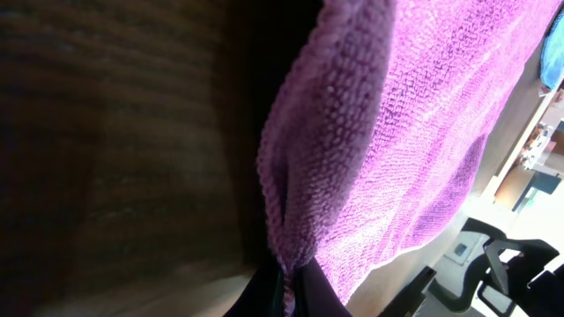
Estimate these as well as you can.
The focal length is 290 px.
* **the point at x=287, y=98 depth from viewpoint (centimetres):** 6.6
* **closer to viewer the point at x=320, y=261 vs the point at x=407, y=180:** point at x=320, y=261
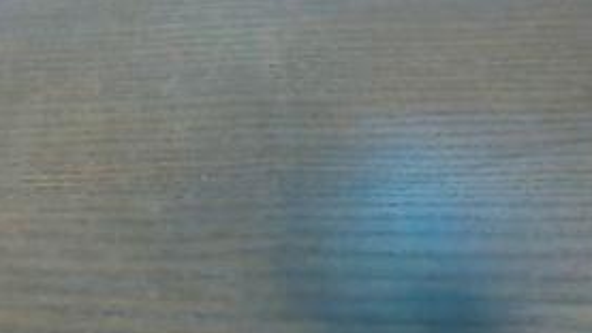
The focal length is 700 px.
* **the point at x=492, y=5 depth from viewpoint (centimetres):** 27.2
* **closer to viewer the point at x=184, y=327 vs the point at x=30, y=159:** point at x=184, y=327
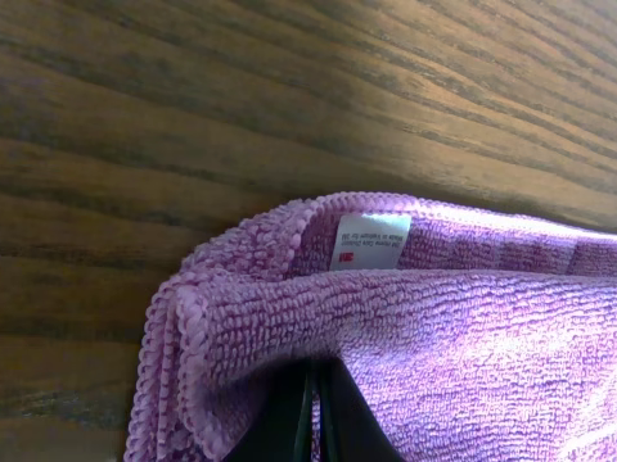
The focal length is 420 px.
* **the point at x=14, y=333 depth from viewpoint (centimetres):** 7.3
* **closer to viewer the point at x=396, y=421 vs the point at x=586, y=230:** point at x=396, y=421
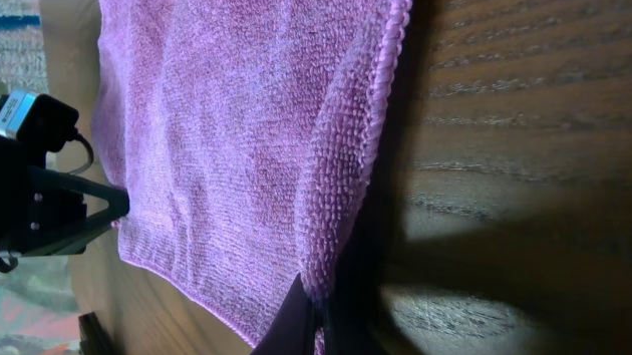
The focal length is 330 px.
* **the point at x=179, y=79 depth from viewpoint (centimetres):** 15.8
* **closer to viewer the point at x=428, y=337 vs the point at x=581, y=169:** point at x=581, y=169
